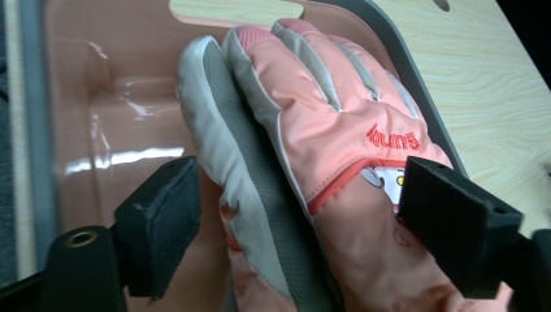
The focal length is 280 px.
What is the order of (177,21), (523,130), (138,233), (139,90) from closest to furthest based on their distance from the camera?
(138,233)
(177,21)
(139,90)
(523,130)

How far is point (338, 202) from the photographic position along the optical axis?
8.5 centimetres

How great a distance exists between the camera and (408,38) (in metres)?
0.377

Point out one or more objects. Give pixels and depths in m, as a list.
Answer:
- pink glove [325, 150]: 0.090 m

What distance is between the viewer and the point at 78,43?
5.68 inches

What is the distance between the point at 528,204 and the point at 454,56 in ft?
0.747

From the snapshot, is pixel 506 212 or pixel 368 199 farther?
pixel 368 199

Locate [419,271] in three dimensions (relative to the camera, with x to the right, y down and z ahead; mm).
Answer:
(42, 33, 80)

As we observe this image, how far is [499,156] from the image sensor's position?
1.226ft

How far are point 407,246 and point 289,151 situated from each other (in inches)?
1.79

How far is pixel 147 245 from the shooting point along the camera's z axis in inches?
2.52

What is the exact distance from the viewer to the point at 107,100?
0.174 meters

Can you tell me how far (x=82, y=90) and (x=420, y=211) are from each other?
17.8 cm

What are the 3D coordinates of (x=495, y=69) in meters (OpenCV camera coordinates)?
(0.375, -0.145, 0.472)

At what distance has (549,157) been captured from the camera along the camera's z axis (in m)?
0.440

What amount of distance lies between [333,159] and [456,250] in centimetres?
4.1

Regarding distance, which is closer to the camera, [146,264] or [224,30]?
[146,264]

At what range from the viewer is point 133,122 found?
179 millimetres
